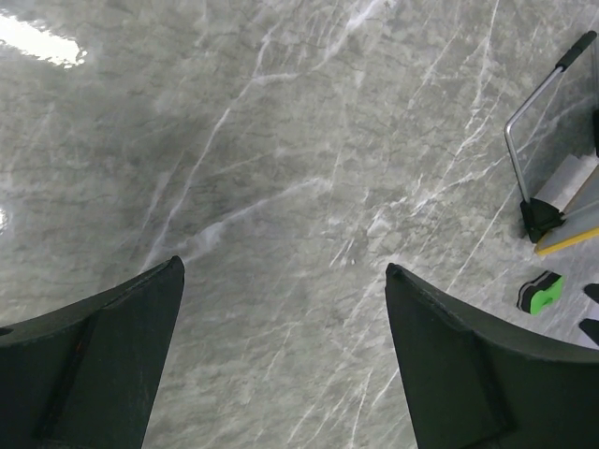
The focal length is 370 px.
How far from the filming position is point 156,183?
19.9cm

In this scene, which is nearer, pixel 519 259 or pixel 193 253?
pixel 193 253

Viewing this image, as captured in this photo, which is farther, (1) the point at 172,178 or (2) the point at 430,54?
(2) the point at 430,54

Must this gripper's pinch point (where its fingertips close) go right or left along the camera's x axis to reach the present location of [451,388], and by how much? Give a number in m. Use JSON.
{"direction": "right", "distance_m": 0.042}

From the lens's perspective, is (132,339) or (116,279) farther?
(116,279)

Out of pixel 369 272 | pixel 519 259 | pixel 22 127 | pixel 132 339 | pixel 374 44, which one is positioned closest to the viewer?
pixel 132 339

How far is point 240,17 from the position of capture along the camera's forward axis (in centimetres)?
19.5

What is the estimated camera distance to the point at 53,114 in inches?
6.55

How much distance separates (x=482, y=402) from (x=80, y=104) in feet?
0.635

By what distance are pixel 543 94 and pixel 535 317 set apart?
0.318 meters

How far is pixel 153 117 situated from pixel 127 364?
0.131 m

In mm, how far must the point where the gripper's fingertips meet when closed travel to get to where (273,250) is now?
102

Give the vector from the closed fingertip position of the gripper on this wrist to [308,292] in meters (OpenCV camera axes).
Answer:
(0.014, 0.032, 0.130)

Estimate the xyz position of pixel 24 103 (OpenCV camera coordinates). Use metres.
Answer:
(-0.121, -0.055, 0.160)

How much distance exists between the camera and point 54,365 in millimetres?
72

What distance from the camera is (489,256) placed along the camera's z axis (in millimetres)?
398

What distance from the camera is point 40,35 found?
156 millimetres

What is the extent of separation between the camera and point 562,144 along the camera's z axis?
408 millimetres

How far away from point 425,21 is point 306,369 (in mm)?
281

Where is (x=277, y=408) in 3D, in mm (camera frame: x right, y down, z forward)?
(-17, 149, 300)

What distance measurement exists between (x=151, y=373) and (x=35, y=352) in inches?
2.26

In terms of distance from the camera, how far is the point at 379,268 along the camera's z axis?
0.312 meters

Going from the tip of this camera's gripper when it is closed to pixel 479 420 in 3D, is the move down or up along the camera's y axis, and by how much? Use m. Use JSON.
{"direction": "down", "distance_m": 0.021}

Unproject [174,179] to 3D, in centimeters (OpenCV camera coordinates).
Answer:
(-6.8, -2.6, 20.3)

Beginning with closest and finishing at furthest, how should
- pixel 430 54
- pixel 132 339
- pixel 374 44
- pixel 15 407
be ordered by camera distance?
1. pixel 15 407
2. pixel 132 339
3. pixel 374 44
4. pixel 430 54

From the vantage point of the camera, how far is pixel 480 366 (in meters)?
0.071

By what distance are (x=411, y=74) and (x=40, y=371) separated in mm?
275
